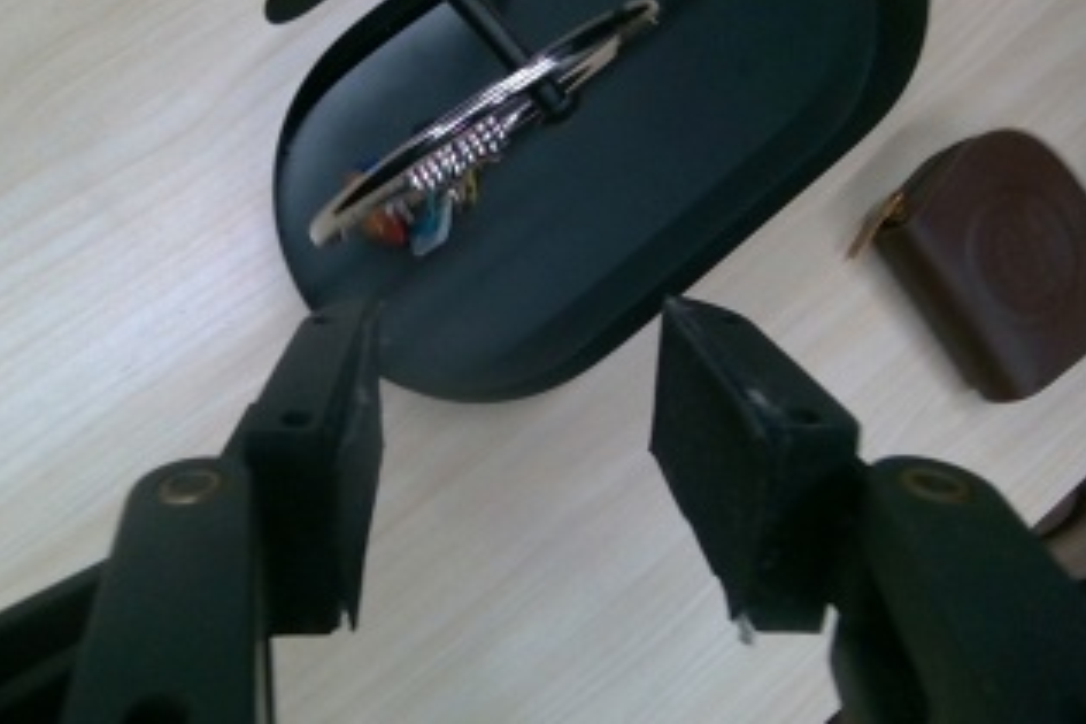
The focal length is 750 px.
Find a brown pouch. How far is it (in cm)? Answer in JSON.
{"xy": [994, 236], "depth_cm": 31.1}
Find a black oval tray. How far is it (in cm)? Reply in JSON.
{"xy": [739, 94], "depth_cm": 32.2}
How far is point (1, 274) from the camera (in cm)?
27.1
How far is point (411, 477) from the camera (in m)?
0.297
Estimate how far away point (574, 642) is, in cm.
30.8
